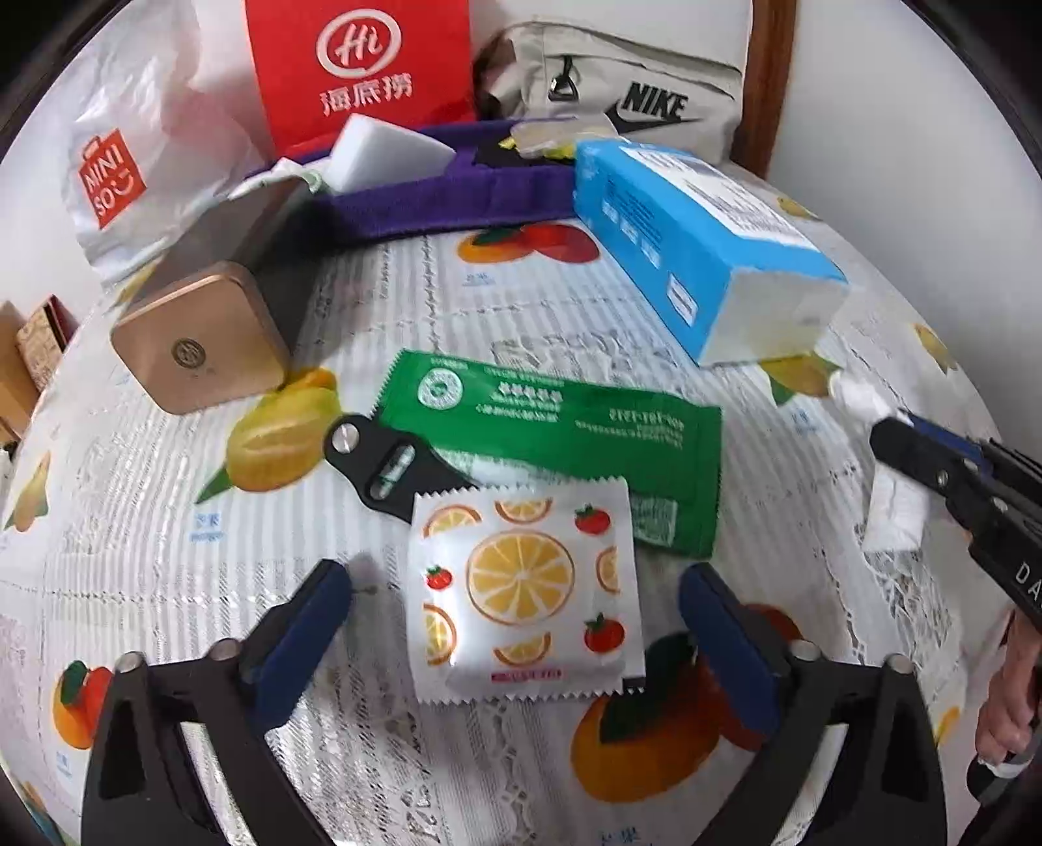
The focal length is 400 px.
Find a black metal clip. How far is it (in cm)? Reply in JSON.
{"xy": [381, 463], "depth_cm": 12.4}
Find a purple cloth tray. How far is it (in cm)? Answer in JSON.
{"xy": [443, 196], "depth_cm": 20.0}
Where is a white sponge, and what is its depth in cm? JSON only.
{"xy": [391, 153], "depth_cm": 18.5}
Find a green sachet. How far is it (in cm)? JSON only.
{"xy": [560, 430], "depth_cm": 13.1}
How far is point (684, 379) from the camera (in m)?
0.154
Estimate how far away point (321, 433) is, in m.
0.139
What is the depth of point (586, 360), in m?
0.159
